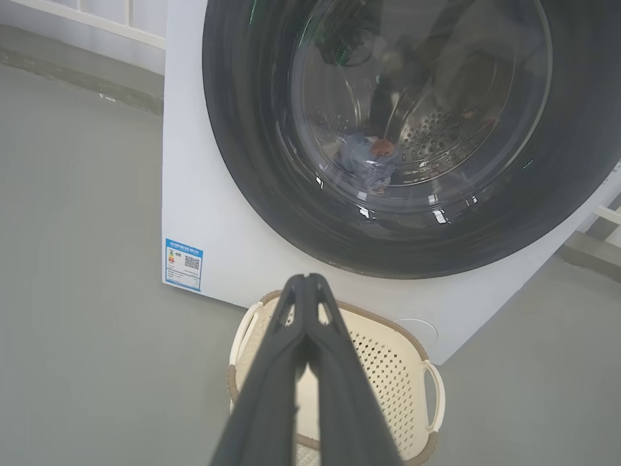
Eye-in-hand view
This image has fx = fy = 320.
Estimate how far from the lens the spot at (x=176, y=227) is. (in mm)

532 millimeters

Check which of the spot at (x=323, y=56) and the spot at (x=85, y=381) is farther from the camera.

the spot at (x=85, y=381)

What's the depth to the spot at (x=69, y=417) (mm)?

406 millimeters

